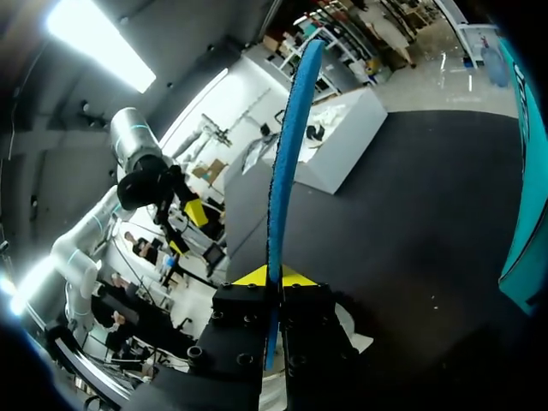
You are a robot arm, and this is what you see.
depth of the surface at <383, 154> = 329 millimetres
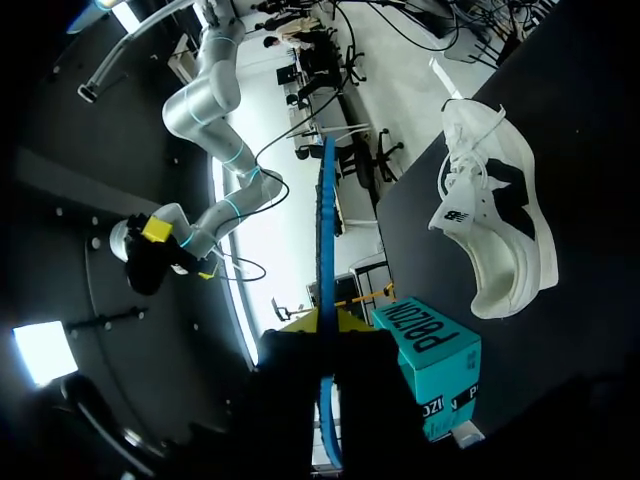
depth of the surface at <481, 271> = 197 millimetres
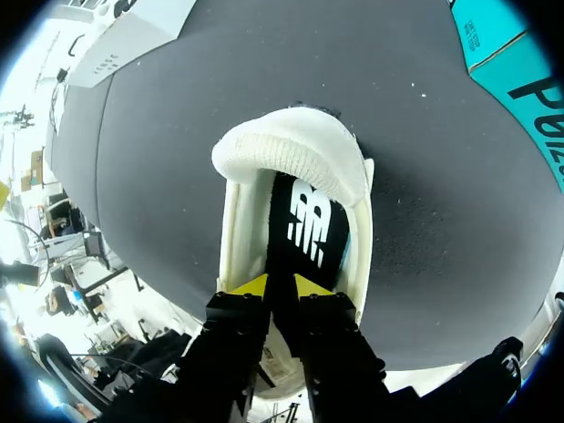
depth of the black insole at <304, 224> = 125 millimetres
